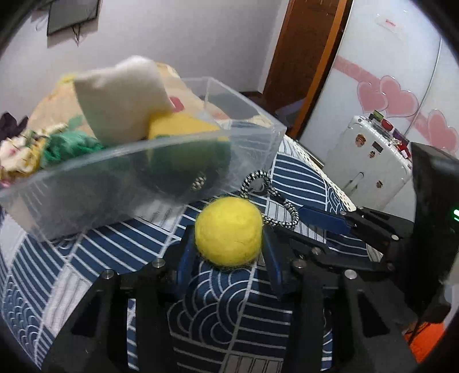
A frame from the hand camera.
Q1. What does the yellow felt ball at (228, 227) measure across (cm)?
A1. about 4.3 centimetres

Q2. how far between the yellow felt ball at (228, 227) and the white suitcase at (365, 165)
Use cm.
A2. about 74.3 centimetres

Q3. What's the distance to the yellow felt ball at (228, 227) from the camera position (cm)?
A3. about 10.2 centimetres

